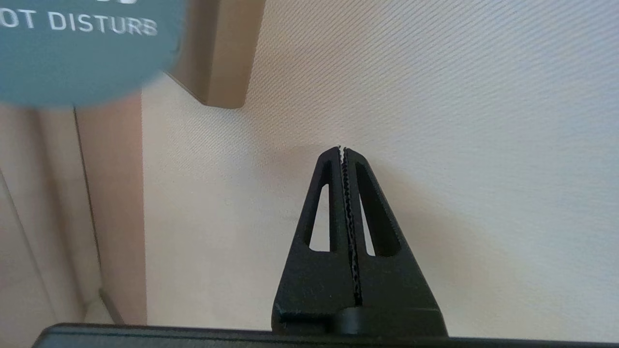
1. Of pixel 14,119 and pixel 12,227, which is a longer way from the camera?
Pixel 12,227.
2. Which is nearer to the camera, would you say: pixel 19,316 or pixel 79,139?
Pixel 79,139.
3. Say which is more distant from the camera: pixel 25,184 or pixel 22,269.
Pixel 22,269.
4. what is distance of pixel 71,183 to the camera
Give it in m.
0.561 m.
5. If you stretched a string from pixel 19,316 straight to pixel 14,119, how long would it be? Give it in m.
0.461 m.
